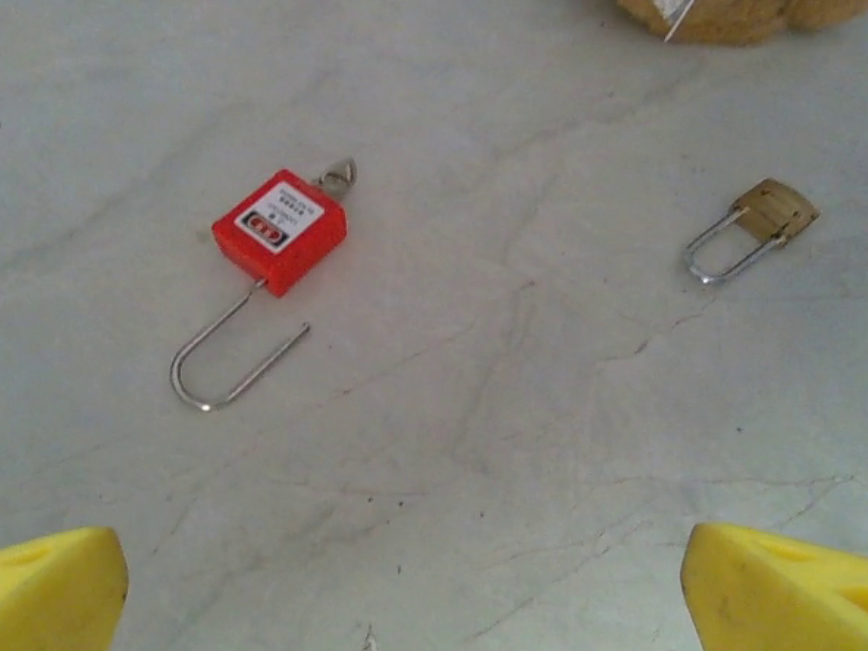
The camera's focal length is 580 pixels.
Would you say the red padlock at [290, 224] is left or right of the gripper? It's left for the red padlock at [290, 224].
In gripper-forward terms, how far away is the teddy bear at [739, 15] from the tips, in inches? About 12.1 inches along the axis.
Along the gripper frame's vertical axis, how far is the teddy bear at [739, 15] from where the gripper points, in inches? Move the gripper 3.8 inches up.
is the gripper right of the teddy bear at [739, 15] No.
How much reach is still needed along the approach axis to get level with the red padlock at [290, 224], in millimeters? 175 millimeters or so.
